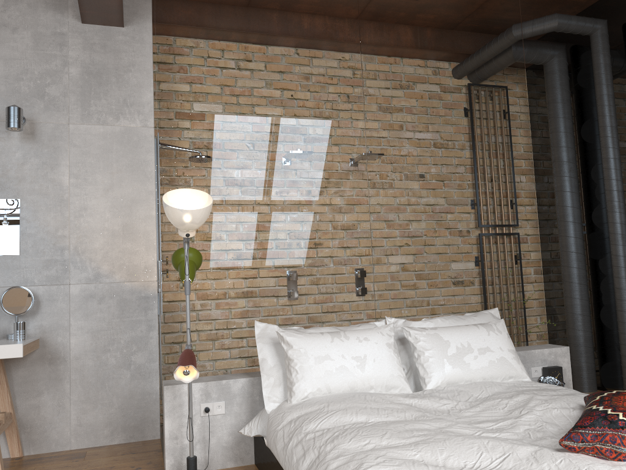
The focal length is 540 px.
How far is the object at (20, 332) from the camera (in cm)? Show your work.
Edges: (19, 321), (19, 340)
Actual span ~ 12.2 cm
Span in pixels = 340 - 321 = 19 px
Depth = focal length * actual span / span in pixels = 540 * 12.2 / 19 = 346.7 cm
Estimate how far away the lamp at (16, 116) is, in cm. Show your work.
Edges: (15, 105), (15, 131)
Actual span ~ 17.2 cm
Span in pixels = 131 - 105 = 26 px
Depth = focal length * actual span / span in pixels = 540 * 17.2 / 26 = 357.2 cm
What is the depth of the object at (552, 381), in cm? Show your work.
Edges: (537, 379), (564, 383)
Actual span ~ 17.7 cm
Span in pixels = sqrt((564 - 537)**2 + (383 - 379)**2) = 27 px
Depth = focal length * actual span / span in pixels = 540 * 17.7 / 27 = 354.0 cm
